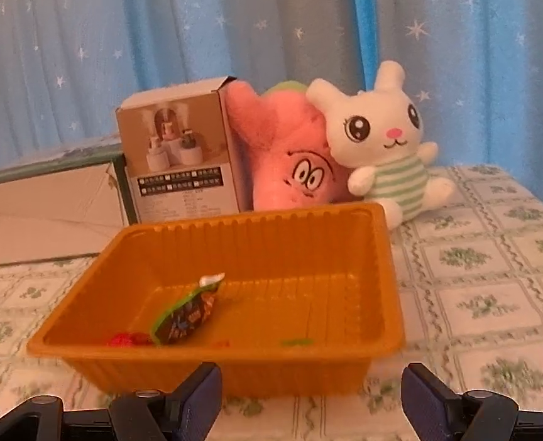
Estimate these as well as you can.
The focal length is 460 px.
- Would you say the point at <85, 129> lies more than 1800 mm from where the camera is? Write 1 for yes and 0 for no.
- 0
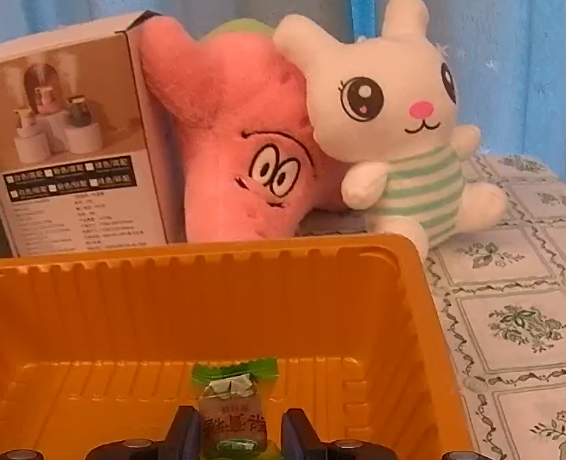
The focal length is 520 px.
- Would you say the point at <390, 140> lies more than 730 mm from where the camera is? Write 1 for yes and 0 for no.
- 0
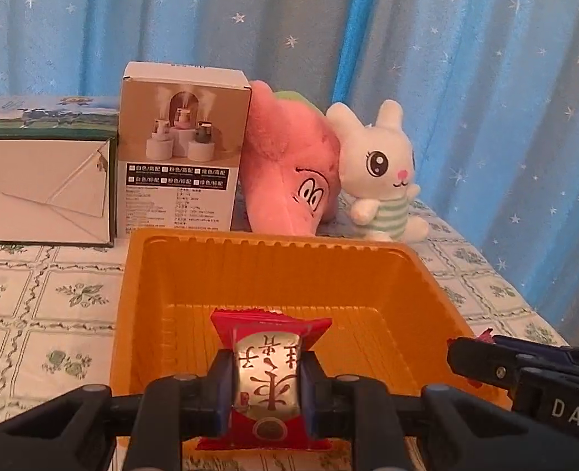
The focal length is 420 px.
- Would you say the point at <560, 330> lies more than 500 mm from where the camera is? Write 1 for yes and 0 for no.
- 1
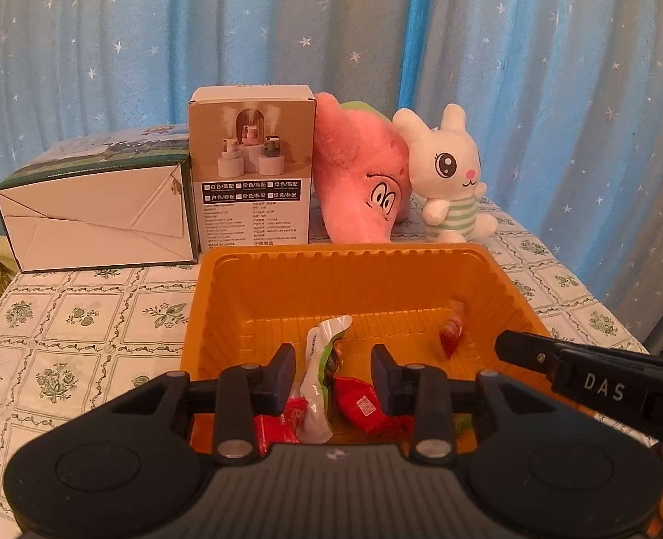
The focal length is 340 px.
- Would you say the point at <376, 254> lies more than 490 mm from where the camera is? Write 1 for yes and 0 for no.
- 0
